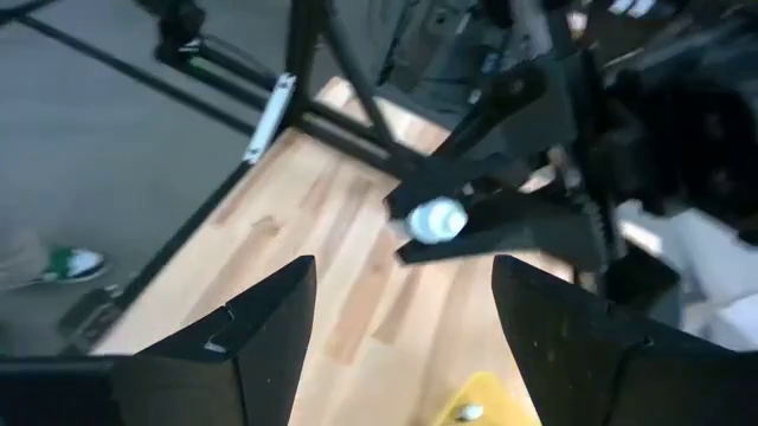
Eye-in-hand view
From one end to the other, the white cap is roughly 24mm.
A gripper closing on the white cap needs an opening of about 16mm.
